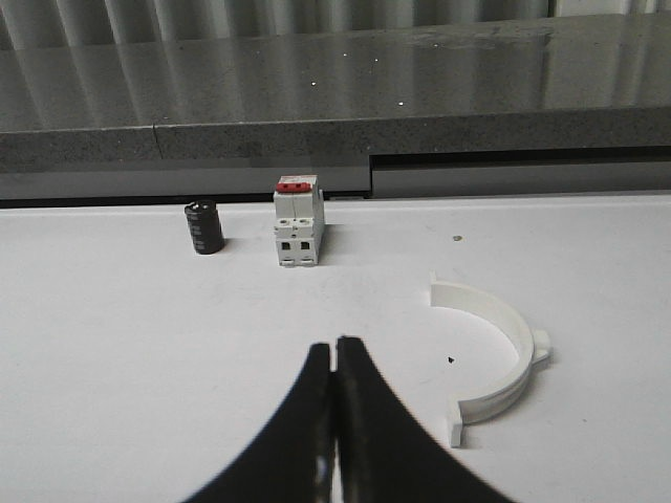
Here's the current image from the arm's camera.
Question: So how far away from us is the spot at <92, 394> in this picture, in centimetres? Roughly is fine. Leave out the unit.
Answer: 35

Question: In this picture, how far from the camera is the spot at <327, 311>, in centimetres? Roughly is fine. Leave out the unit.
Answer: 41

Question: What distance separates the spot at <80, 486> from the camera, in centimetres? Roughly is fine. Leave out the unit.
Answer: 29

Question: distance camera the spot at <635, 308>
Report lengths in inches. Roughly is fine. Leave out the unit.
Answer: 15

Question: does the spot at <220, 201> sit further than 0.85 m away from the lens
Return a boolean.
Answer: False

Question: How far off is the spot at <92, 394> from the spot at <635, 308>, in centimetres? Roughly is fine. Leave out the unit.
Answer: 39

